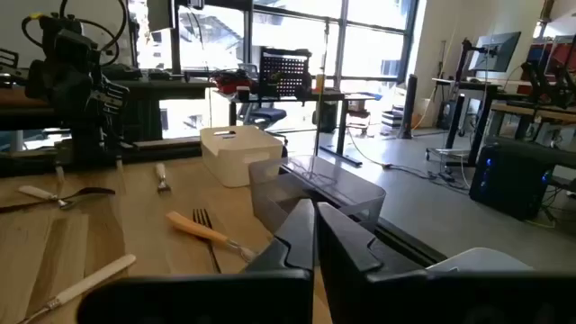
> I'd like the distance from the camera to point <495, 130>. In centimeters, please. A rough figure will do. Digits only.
272
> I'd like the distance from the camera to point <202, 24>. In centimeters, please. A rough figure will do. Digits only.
338
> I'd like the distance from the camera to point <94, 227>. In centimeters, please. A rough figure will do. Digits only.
42
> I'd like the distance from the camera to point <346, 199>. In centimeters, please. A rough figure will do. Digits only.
48
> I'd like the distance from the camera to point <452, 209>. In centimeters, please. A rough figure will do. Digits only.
246
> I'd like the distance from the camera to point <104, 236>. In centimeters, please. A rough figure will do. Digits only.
40
